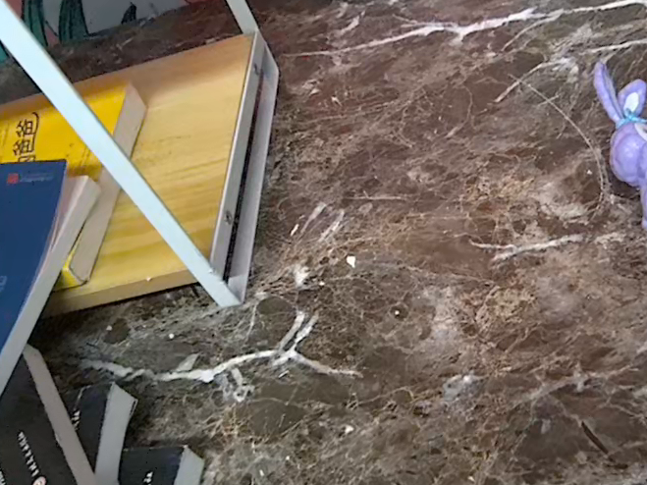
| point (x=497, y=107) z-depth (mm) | 409 |
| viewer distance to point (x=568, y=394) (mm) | 283 |
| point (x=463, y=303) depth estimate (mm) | 334 |
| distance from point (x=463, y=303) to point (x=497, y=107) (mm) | 139 |
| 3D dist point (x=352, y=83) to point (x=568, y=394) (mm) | 273 |
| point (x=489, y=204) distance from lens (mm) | 365 |
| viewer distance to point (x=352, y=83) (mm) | 479 |
